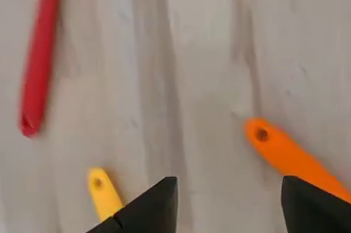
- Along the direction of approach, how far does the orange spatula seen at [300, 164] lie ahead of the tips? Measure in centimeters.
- 6.1 cm
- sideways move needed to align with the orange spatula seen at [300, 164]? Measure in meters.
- Right by 0.046 m
